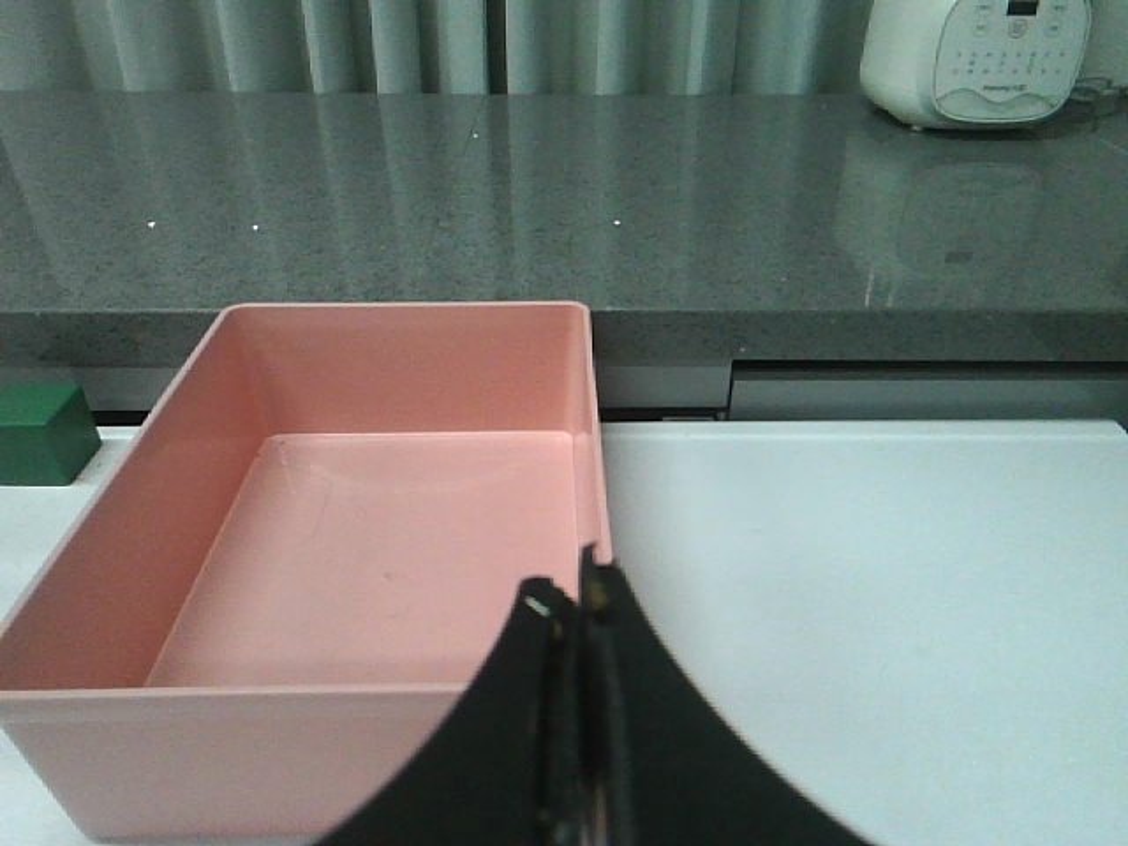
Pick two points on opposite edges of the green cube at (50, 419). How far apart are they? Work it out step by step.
Actual size ≈ 6.8 cm
Edge pixels: (50, 383), (50, 485)
Apparent size = 485 − 383 = 102 px
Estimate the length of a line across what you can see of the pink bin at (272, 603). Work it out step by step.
Actual size ≈ 36.6 cm
Edge pixels: (57, 795), (548, 304)
Apparent size = √((548 − 57)² + (795 − 304)²) = 694 px
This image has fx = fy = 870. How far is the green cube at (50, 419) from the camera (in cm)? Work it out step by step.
Depth = focal length × actual size / apparent size = 870 × 6.8 / 102 = 58.0 cm
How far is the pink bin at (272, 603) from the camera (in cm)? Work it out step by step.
Depth = focal length × actual size / apparent size = 870 × 36.6 / 694 = 45.9 cm
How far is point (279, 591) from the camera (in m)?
0.487
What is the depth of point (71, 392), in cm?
58.1
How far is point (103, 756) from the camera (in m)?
0.332
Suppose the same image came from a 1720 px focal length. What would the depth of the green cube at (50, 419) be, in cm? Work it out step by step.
Depth = focal length × actual size / apparent size = 1720 × 6.8 / 102 = 114.7 cm
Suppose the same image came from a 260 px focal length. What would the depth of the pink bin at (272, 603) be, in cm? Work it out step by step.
Depth = focal length × actual size / apparent size = 260 × 36.6 / 694 = 13.7 cm
